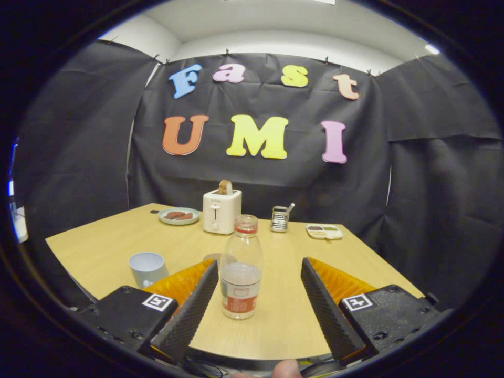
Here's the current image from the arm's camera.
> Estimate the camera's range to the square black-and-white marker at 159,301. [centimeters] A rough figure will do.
6 cm.
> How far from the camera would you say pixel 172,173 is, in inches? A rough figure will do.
41 in.
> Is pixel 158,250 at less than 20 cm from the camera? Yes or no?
No.
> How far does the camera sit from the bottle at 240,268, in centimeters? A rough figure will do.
20 cm.
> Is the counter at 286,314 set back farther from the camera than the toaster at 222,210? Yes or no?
No.
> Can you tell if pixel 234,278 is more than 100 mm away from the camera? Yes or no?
Yes.
